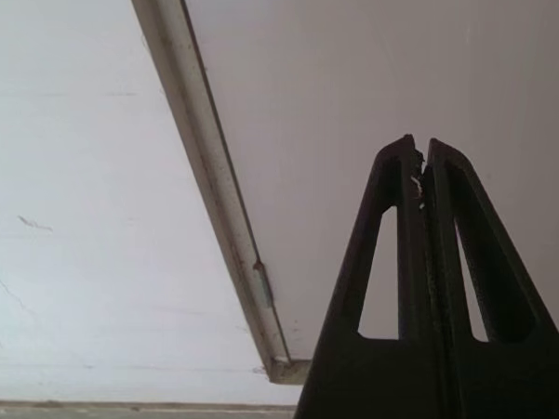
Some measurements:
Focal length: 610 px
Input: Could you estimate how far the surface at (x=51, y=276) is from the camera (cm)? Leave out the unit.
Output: 88.3
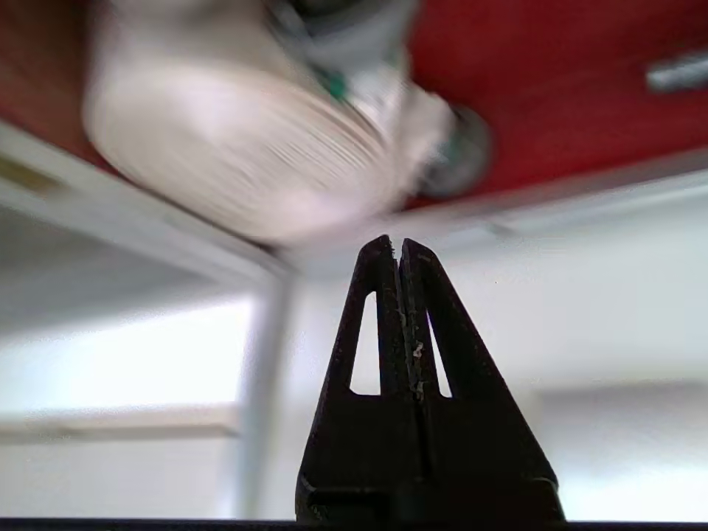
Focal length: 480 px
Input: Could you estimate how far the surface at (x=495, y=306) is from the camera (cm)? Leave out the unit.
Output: 48.7
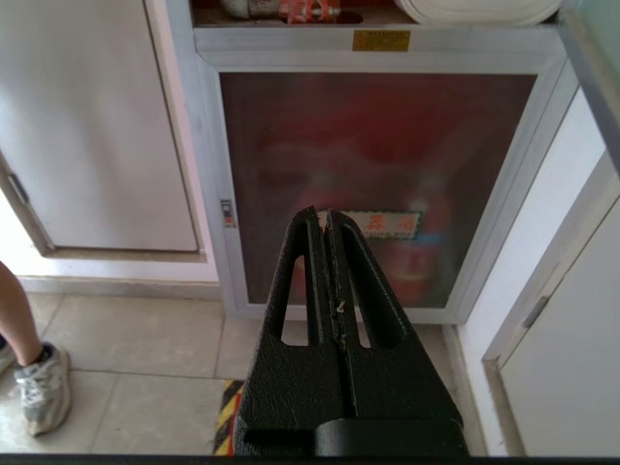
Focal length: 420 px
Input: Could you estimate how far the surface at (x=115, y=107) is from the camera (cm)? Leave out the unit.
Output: 103.0
